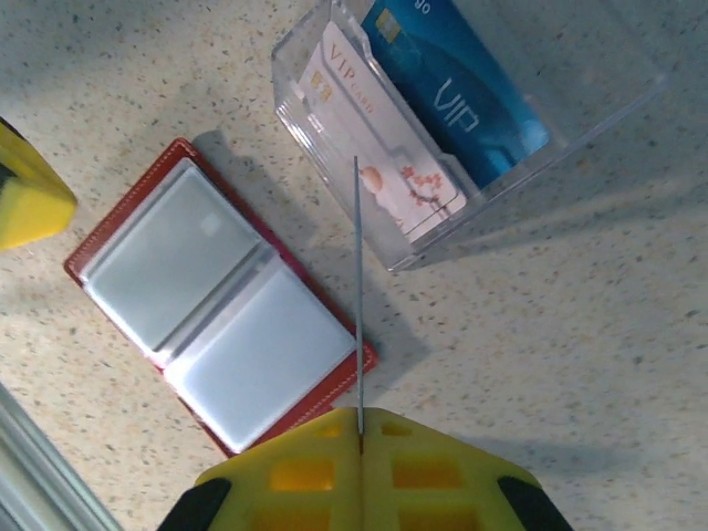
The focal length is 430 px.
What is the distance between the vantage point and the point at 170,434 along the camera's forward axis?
0.822 ft

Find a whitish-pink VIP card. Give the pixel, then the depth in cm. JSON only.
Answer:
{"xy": [381, 149], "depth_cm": 18.3}

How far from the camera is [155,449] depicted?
0.253 m

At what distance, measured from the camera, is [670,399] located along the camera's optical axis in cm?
20.5

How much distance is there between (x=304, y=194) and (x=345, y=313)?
2.58 inches

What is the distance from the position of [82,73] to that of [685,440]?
1.201ft

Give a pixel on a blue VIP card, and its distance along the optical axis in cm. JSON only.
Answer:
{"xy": [459, 94], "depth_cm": 16.3}

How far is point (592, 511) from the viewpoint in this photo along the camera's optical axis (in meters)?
0.216

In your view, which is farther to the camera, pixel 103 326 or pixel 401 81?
pixel 103 326

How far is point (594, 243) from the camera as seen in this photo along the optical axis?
204 mm

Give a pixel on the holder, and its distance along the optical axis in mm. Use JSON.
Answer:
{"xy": [211, 299], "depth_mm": 228}

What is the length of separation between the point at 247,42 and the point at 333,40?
72 millimetres

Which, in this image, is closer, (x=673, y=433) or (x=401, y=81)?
(x=401, y=81)

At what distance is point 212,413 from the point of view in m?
0.234

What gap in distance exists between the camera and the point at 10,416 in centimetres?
26.7

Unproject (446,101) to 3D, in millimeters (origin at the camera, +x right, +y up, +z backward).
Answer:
(35, 65, -166)

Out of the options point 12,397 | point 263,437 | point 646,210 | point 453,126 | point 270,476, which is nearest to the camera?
point 270,476

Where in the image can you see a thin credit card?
(357, 288)

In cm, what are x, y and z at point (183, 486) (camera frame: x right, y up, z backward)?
(-10.1, -12.7, -25.2)

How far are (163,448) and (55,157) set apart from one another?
180 millimetres

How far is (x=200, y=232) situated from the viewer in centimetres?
22.5
